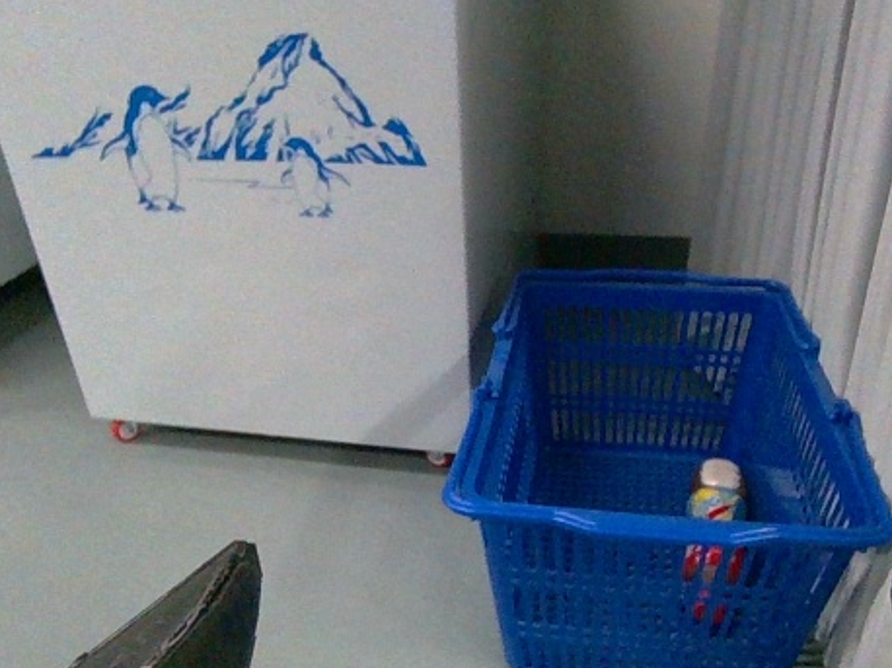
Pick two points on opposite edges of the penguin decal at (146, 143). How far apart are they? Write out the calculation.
Actual size ≈ 12.0 cm
Opposite edges: (139, 204), (153, 88)
Size in pixels = √((153 − 139)² + (204 − 88)²) = 117 px
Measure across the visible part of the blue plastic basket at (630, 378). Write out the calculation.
Actual size ≈ 32.2 cm
Opposite edges: (455, 462), (886, 501)
Size in pixels = √((886 − 455)² + (501 − 462)²) = 433 px
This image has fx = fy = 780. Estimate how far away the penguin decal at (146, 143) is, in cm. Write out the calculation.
Depth = focal length × actual size / size in pixels = 780 × 12.0 / 117 = 80.0 cm
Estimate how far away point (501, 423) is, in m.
0.713
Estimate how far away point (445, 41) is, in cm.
66.9
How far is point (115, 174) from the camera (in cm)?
78.3
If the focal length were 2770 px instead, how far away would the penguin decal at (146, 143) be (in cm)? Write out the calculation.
Depth = focal length × actual size / size in pixels = 2770 × 12.0 / 117 = 284.1 cm
